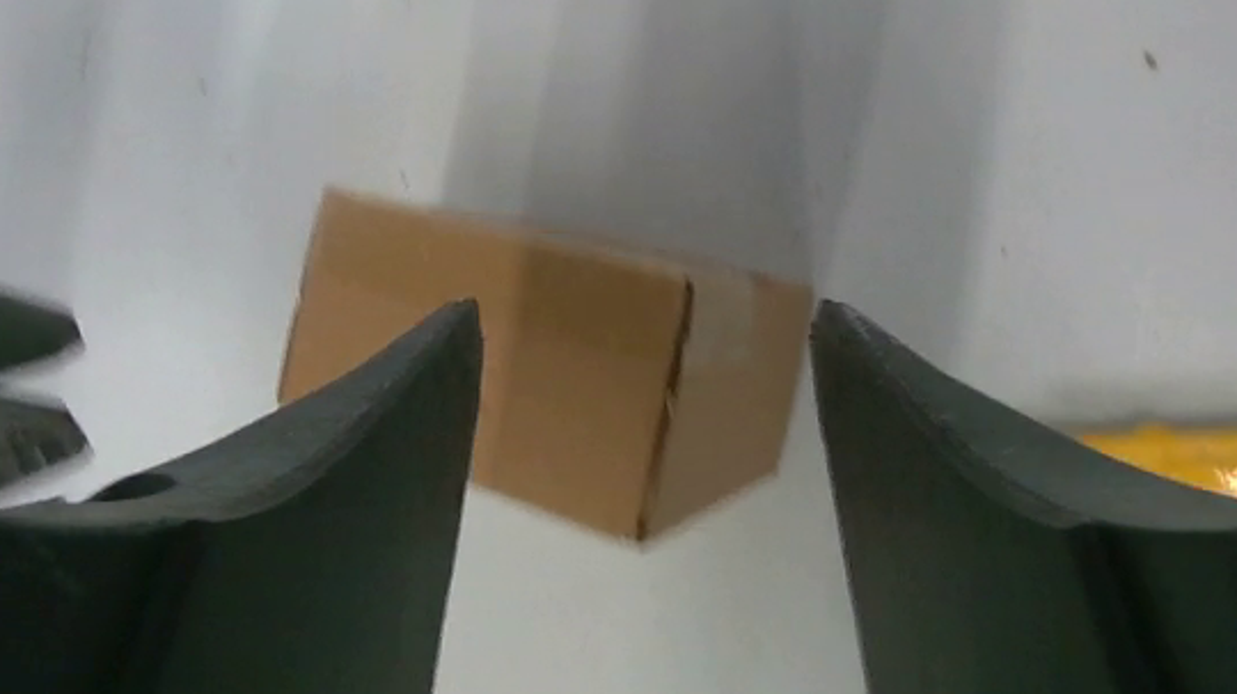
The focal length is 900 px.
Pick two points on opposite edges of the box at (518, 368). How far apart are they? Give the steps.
Real span ≈ 14.4 cm
Endpoints: (293, 320), (786, 426)
Span in pixels = √((786 − 293)² + (426 − 320)²) = 504 px
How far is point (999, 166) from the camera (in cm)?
26.1
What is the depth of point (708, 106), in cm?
30.1
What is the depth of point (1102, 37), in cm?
25.2
